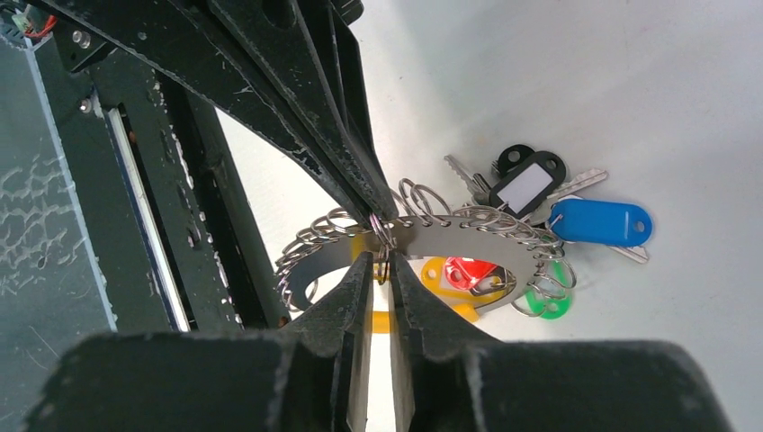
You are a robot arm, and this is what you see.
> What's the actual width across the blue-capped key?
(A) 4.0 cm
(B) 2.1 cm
(B) 2.1 cm
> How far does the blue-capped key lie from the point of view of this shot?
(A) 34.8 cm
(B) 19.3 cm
(B) 19.3 cm
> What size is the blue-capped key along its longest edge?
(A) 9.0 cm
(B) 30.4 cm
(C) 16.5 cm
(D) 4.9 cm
(D) 4.9 cm
